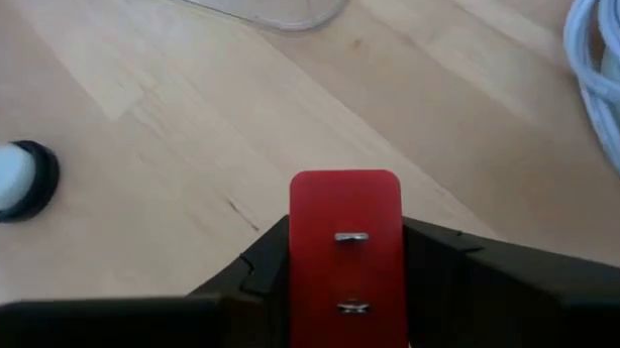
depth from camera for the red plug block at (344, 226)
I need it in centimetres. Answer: Roughly 7.8 centimetres.
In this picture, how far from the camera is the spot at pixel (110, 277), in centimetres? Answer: Depth: 16.0 centimetres.
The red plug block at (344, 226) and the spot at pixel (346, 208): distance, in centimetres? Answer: About 0.4 centimetres, straight-line.
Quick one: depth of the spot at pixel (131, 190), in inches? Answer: Its depth is about 6.8 inches.
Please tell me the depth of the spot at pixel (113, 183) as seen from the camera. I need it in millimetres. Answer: Close to 175 millimetres.
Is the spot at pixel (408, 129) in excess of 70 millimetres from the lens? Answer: Yep.
